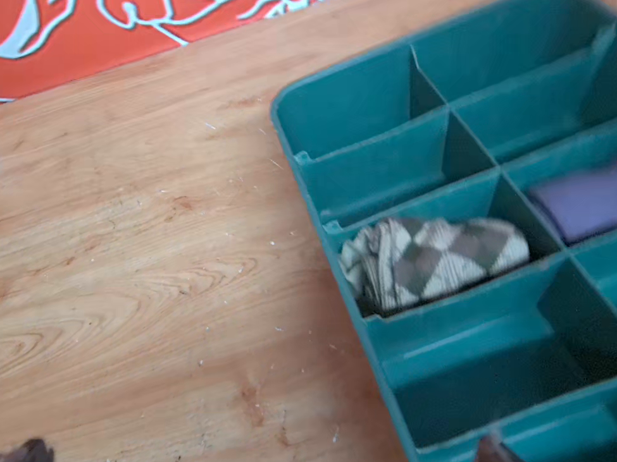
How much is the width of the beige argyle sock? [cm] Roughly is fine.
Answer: 5 cm
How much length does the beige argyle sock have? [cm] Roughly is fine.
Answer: 10 cm
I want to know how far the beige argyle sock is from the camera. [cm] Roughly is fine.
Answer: 25 cm
